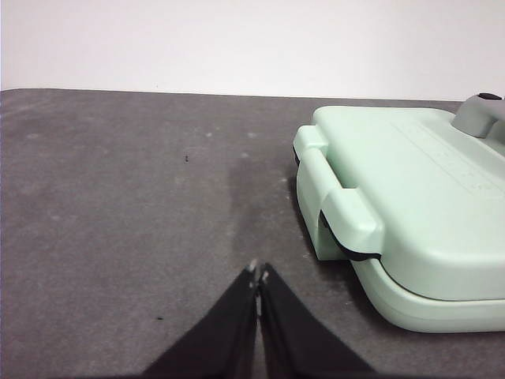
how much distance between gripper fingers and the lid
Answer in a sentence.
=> I estimate 0.19 m.
